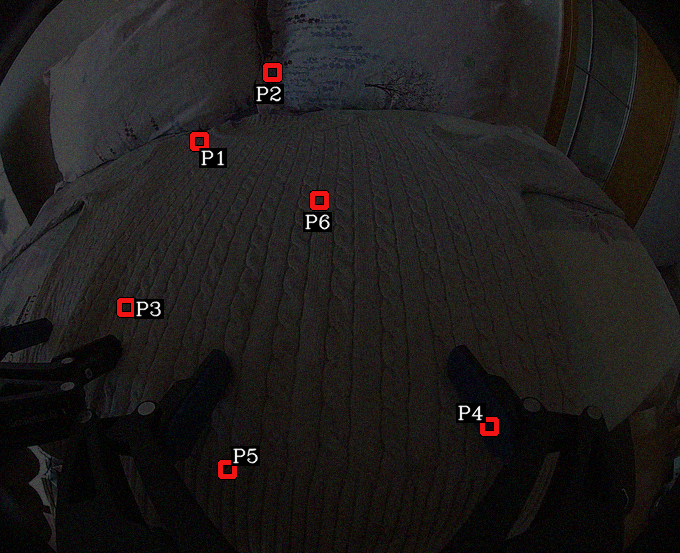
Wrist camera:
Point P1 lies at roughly 31 centimeters from the camera.
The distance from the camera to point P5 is 7 centimeters.
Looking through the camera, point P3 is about 12 centimeters away.
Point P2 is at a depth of 35 centimeters.
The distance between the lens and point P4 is 6 centimeters.
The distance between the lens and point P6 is 19 centimeters.
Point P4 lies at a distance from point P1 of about 44 centimeters.
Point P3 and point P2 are 44 centimeters apart.
